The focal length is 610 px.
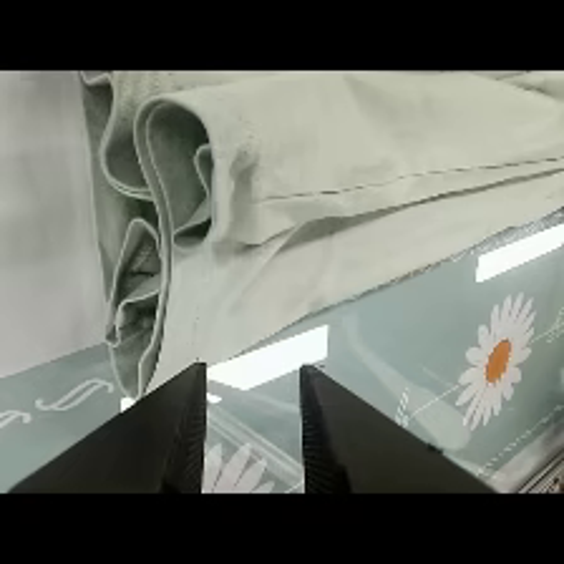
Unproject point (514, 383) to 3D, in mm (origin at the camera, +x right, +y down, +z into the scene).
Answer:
(223, 82, 536)

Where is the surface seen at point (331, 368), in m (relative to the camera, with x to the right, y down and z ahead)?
(0.039, 0.045, 0.349)

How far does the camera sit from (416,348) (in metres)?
0.406

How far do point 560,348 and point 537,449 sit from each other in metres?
0.113

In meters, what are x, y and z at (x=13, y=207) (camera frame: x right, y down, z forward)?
(-0.084, -0.028, 0.205)

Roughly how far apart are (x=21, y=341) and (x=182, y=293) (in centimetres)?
6.7

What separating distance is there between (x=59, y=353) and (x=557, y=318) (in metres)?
0.478

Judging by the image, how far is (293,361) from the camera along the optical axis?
32.5 centimetres

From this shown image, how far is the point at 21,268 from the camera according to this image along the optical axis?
0.697ft

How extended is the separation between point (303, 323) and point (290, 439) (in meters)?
0.071

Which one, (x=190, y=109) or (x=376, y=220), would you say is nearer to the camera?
(x=190, y=109)

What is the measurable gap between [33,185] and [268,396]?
16.6 cm

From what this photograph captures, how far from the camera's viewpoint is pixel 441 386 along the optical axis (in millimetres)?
446

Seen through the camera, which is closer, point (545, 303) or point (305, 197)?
point (305, 197)

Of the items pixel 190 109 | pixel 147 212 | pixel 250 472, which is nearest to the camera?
pixel 190 109

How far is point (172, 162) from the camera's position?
17.6 cm

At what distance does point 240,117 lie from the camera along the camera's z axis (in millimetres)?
171

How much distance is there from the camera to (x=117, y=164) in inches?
7.58

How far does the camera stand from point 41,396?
9.16 inches

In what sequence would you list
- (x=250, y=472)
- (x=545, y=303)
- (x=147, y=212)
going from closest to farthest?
1. (x=147, y=212)
2. (x=250, y=472)
3. (x=545, y=303)

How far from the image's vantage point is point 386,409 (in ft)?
1.321

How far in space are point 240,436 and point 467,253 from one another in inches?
8.17

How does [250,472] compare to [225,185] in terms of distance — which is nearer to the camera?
[225,185]
